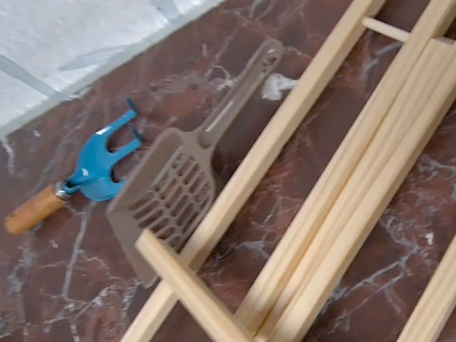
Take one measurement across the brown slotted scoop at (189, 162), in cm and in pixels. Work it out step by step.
True span ≈ 19.8 cm
Edge pixels: (125, 253), (277, 41)
Span in pixels = √((277 - 125)² + (253 - 41)²) = 261 px
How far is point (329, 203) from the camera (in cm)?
28.3
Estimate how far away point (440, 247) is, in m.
0.261
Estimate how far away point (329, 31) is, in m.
0.333
